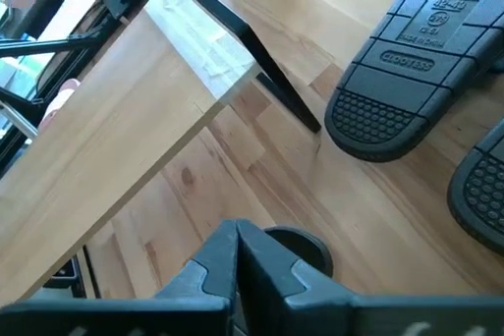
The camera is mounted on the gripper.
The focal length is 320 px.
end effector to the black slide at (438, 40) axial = 17.3 cm.
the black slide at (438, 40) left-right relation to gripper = Right.
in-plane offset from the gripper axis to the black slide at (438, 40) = 17.0 cm to the right / 6.9 cm up.
